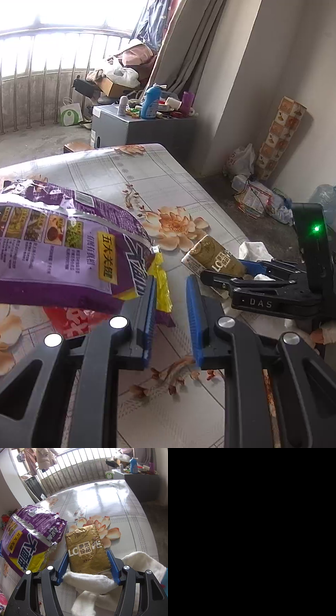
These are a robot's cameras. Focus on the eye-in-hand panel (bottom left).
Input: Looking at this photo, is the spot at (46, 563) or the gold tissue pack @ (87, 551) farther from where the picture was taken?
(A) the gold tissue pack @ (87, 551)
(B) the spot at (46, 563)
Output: B
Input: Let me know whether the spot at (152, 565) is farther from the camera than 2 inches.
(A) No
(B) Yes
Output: B
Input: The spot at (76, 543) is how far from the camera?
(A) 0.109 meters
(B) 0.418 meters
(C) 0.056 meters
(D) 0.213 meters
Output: A
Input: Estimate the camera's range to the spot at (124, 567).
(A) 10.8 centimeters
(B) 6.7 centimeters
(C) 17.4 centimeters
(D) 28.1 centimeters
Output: B
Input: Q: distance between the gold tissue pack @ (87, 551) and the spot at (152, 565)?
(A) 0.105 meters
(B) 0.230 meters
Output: A
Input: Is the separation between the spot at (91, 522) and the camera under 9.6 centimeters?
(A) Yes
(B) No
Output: B
